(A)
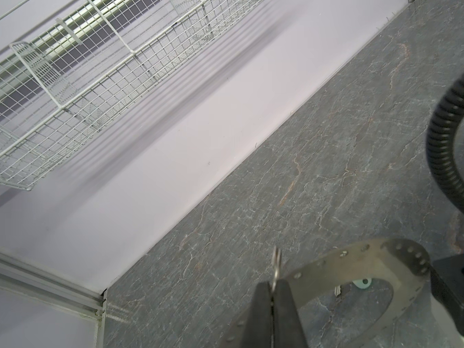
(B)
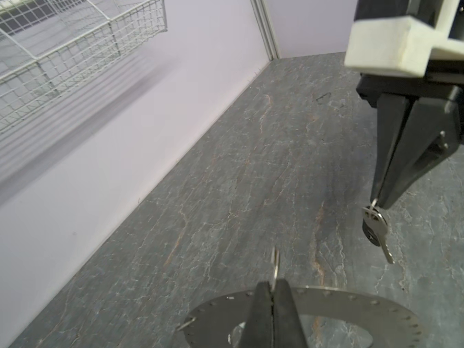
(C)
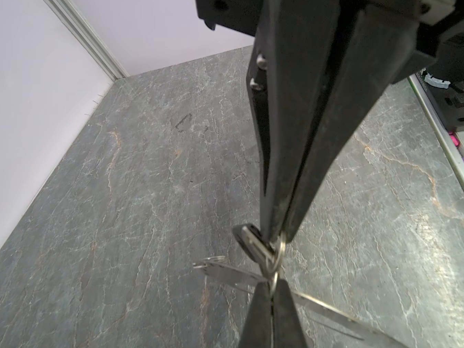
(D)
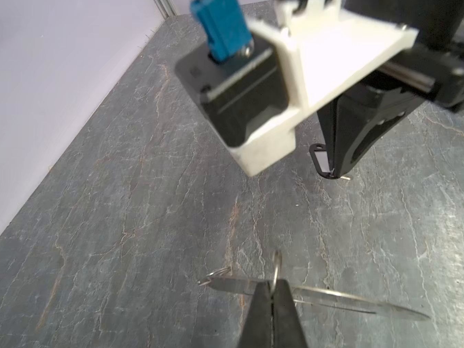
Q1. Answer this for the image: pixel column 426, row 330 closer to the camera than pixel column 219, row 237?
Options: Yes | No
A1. Yes

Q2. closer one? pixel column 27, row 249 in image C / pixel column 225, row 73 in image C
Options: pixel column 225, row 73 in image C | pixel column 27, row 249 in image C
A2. pixel column 27, row 249 in image C

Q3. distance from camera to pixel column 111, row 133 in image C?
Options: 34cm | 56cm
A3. 56cm

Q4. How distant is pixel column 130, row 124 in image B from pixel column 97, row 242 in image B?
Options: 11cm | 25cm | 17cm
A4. 25cm

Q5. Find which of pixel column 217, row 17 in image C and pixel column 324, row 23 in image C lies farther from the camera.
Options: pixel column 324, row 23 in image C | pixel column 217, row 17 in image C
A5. pixel column 217, row 17 in image C

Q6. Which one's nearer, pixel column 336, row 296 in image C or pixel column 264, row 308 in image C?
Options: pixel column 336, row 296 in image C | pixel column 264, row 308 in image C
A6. pixel column 264, row 308 in image C

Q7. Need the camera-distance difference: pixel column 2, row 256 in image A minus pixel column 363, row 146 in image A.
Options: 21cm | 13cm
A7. 13cm

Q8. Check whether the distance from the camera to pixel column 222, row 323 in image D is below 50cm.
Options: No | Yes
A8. Yes

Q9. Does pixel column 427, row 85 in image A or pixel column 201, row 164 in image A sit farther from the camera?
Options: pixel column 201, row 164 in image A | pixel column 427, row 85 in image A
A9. pixel column 201, row 164 in image A

